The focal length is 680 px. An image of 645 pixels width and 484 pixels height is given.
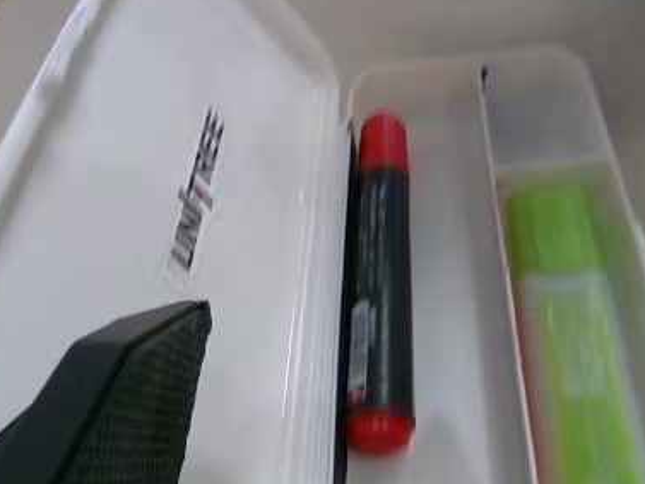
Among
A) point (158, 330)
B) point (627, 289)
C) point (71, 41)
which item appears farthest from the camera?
point (627, 289)

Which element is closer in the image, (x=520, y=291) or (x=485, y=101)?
(x=520, y=291)

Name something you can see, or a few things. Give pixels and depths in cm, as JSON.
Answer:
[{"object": "open white hard-plastic pencil case", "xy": [236, 161], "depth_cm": 19.6}]

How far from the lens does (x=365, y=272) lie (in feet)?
0.641

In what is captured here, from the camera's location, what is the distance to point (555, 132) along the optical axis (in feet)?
0.770

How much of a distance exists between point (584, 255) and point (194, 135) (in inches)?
4.49

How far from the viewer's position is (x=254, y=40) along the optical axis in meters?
0.229

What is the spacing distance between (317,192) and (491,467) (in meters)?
0.101

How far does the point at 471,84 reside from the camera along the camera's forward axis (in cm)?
25.7

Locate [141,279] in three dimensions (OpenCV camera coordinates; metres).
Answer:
(-0.039, 0.008, 0.149)

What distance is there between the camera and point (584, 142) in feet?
0.749

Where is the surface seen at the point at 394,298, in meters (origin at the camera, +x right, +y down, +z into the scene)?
(0.020, 0.016, 0.190)

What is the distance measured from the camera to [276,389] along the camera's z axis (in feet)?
0.559

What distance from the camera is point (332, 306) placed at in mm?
191

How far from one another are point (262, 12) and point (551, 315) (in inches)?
5.50

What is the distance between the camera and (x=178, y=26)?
0.638 ft

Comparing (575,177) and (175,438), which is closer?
(175,438)

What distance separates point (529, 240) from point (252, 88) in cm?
9.8
